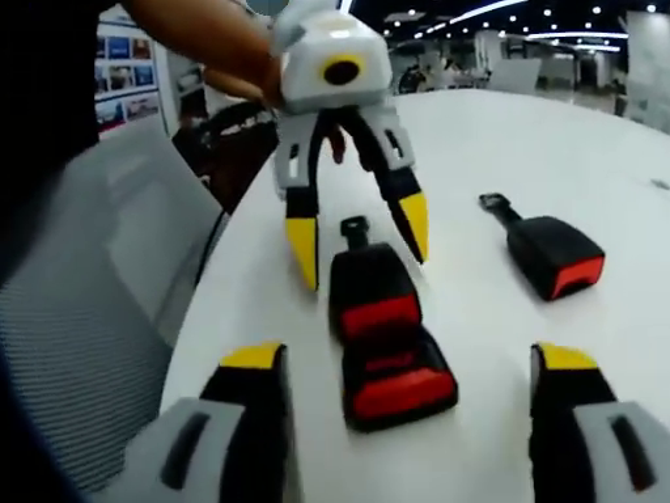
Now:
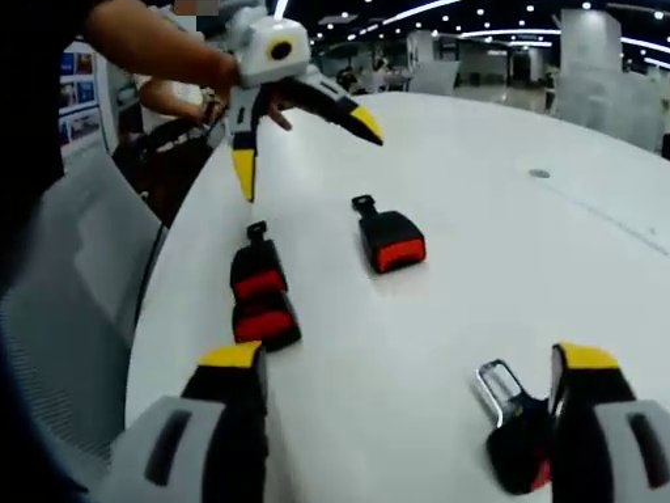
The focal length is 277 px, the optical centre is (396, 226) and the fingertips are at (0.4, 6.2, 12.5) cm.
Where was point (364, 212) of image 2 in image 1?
[502, 215]
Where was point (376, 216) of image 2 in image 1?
[522, 222]
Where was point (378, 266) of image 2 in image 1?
[550, 288]
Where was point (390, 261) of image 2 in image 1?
[567, 283]
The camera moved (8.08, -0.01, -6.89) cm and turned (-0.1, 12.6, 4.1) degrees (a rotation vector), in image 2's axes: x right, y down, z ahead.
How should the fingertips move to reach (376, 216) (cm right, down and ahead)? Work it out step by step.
Same point in image 1: (522, 222)
Lens distortion: too large to triangulate
Depth ≈ 28.1 cm
Right of the camera = (x - centre x) · depth / focal length = (376 - 396) · 28.1 / 277 = -2.0 cm
Down from the camera = (y - centre y) · depth / focal length = (216 - 226) · 28.1 / 277 = -1.0 cm
From the fingertips = (right, down, depth) - fingertips = (-2.0, -1.0, 28.1) - (0.4, 6.2, 12.5) = (-2.4, -7.2, 15.6) cm
Between the fingers? no
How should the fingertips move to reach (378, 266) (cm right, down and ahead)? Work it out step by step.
Same point in image 1: (550, 288)
Lens distortion: too large to triangulate
Depth ≈ 23.7 cm
Right of the camera = (x - centre x) · depth / focal length = (378 - 396) · 23.7 / 277 = -1.5 cm
Down from the camera = (y - centre y) · depth / focal length = (266 - 226) · 23.7 / 277 = 3.4 cm
From the fingertips = (right, down, depth) - fingertips = (-1.5, 3.4, 23.7) - (0.4, 6.2, 12.5) = (-1.9, -2.8, 11.2) cm
Between the fingers? no
